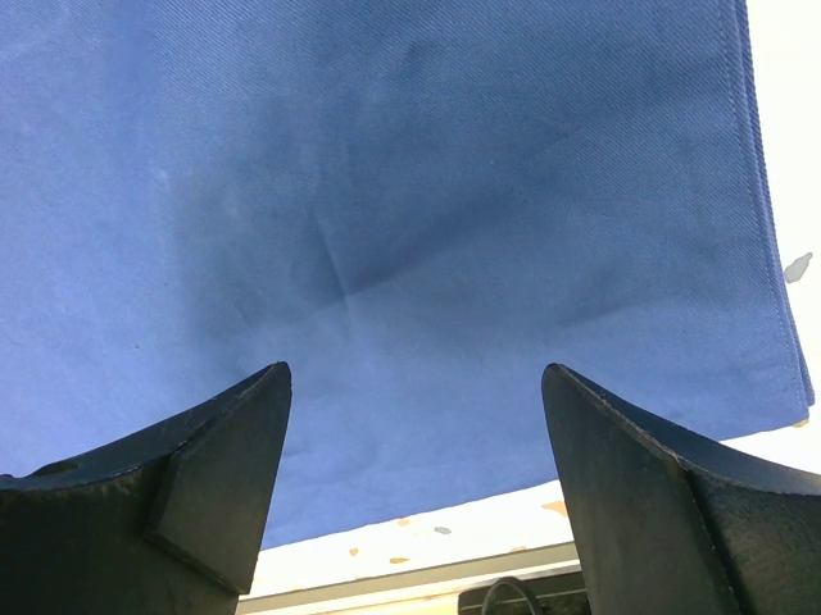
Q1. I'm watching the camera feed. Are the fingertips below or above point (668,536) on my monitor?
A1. Above.

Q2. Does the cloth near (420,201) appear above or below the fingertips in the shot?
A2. Above.

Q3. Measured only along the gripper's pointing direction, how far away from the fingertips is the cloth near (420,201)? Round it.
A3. 3 centimeters.

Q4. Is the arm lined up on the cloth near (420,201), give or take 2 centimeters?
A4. Nope.

